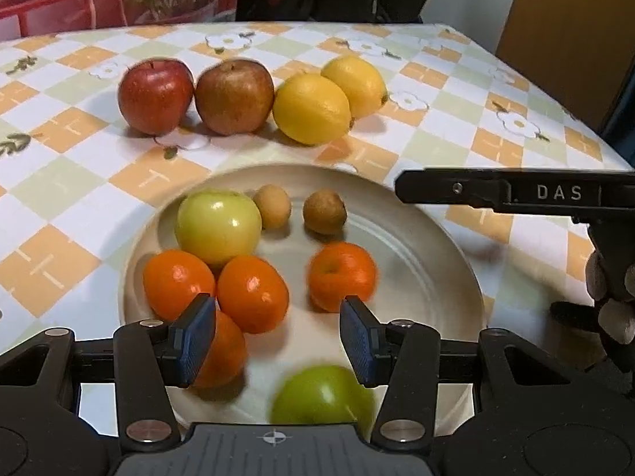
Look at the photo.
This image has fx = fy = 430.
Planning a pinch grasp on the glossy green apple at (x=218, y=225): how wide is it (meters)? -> ~0.048 m
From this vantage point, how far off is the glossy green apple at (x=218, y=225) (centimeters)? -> ~22.6 cm
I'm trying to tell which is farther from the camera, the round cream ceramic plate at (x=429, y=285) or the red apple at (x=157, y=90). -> the red apple
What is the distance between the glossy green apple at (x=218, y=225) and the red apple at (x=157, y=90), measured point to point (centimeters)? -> ~14.0 cm
